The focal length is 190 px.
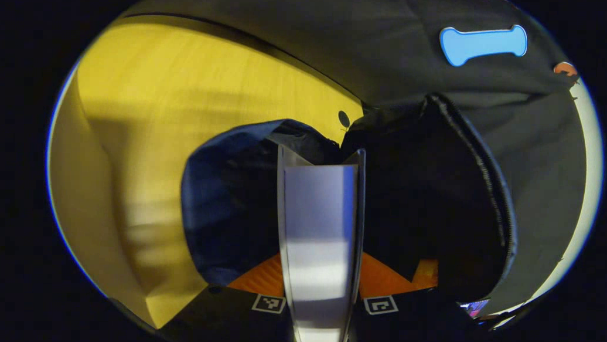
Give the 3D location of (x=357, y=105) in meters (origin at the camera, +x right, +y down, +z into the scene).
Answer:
(0.138, -0.196, 0.453)

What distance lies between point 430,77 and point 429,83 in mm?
24

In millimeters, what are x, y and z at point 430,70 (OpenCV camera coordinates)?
(248, -234, 260)

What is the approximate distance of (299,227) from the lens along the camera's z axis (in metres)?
0.083

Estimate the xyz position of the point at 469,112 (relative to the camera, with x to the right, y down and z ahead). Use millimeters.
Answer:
(428, -175, 322)

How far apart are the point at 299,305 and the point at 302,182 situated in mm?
81

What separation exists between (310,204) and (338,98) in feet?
1.239

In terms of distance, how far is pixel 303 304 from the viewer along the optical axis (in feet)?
0.264

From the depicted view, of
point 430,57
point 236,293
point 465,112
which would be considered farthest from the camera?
point 465,112

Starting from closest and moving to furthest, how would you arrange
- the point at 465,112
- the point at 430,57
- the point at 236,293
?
the point at 236,293 < the point at 430,57 < the point at 465,112

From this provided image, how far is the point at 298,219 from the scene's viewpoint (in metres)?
0.083

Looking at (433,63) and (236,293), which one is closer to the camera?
(236,293)

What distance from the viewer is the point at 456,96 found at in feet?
0.965

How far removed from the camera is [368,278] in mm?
86

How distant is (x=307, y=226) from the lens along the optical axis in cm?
8.3

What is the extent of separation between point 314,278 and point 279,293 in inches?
0.83

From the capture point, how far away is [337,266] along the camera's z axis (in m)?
0.081

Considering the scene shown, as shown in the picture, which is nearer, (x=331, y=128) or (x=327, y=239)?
(x=327, y=239)

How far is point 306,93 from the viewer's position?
1.037 ft

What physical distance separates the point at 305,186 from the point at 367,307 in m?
0.070

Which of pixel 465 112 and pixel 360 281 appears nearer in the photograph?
pixel 360 281

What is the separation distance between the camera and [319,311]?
80 millimetres

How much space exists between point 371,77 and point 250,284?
0.451 meters
